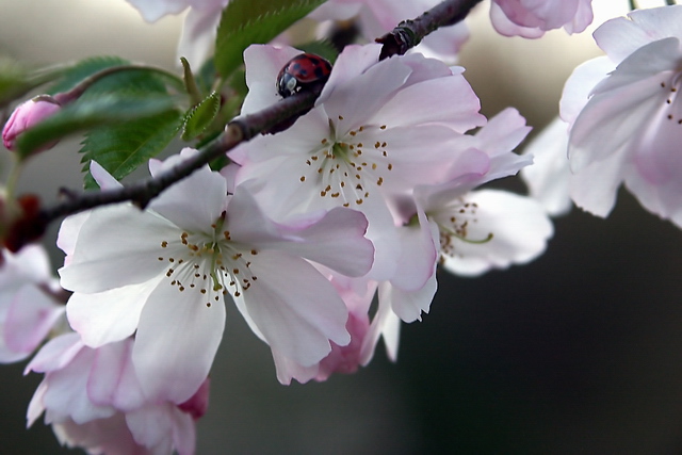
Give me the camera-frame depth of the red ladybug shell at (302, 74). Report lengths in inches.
The camera is 4.5 inches from the red ladybug shell at (302, 74).

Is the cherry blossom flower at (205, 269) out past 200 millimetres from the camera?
No.

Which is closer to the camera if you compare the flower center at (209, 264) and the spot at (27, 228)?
It looks like the spot at (27, 228) is nearer.

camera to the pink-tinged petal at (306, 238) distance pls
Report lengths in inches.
Maybe 4.7 inches.

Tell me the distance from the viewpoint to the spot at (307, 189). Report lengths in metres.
Close to 0.135 metres.

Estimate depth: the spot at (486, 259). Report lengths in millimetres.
It's about 176 millimetres away.

